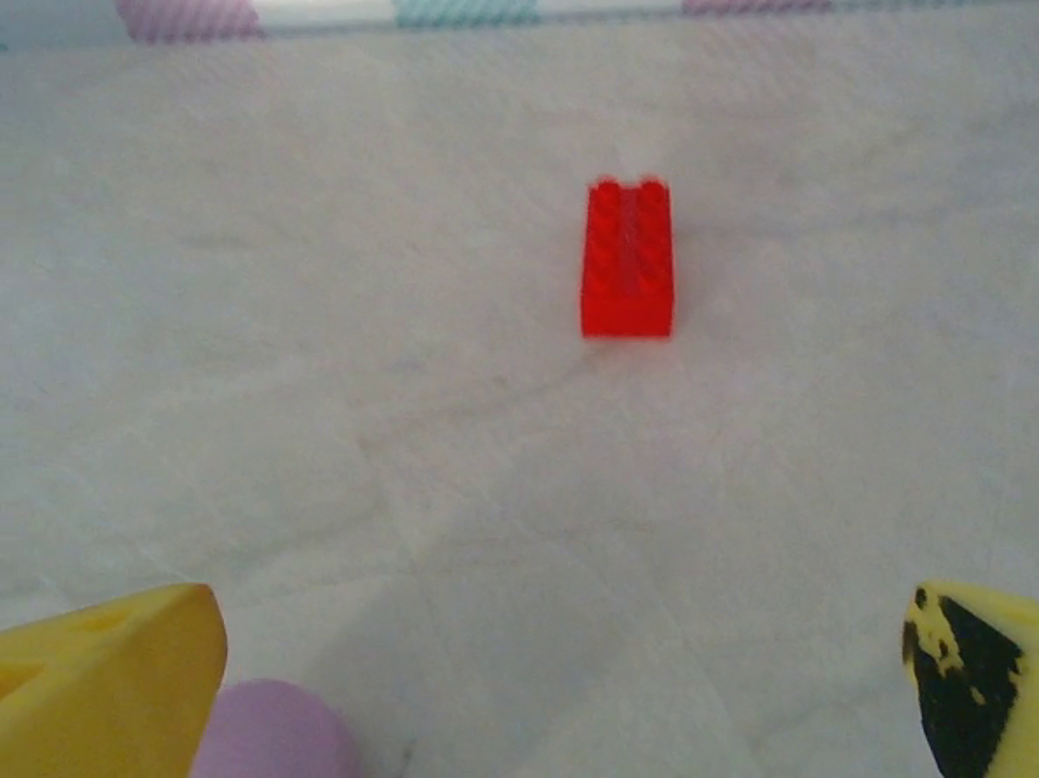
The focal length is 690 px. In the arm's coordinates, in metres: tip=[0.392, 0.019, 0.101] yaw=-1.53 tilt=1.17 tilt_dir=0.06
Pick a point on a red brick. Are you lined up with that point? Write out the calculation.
Red brick: pixel (628, 259)
Where the gripper would land if lowered vertically: (579, 761)
Error right in the picture ≈ 0.022 m
Error up in the picture ≈ 0.148 m
Picture right, in the arm's axes = (cos(yaw), sin(yaw)) = (cos(-1.53), sin(-1.53)) = (0.041, -0.999)
Picture up, in the arm's axes = (-sin(yaw), cos(yaw)) = (0.999, 0.041)
Move = error right × picture right + error up × picture up = 0.022 × (0.041, -0.999) + 0.148 × (0.999, 0.041) = (0.149, -0.016) m
New position = tip + move = (0.392, 0.019) + (0.149, -0.016) = (0.541, 0.003) m
Length of the move = √(0.149² + (-0.016)²) = 0.150 m
Lined up (within 0.02 m)? 0.150 ≥ 0.02, so no
